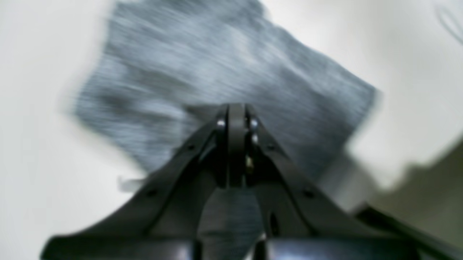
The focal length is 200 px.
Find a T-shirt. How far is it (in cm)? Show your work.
Position in the image: (225, 75)
Endpoints: (88, 80), (374, 95)
Size in the image = sqrt((374 - 88)**2 + (95 - 80)**2) = 286 px
Actual size ~ 27.0 cm
Depth = focal length * actual size / size in the image = 200 * 27.0 / 286 = 18.9 cm
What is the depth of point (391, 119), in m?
0.17
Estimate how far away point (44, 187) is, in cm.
18.8
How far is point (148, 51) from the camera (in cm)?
18.9
